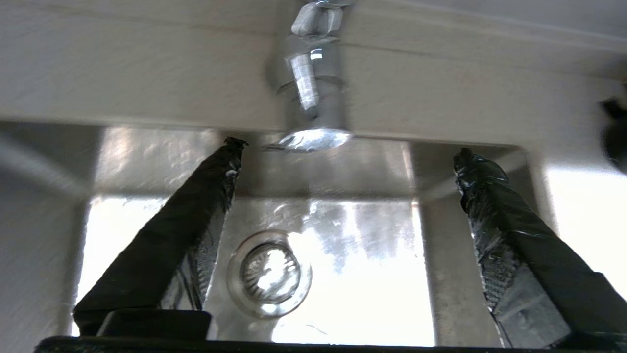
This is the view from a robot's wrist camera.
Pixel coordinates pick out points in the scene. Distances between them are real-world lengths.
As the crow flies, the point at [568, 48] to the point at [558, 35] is 21 millimeters.
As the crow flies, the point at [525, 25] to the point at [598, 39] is 79 millimeters.
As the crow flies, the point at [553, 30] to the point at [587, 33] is 35 millimeters.
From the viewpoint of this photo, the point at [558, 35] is 299 millimeters away.
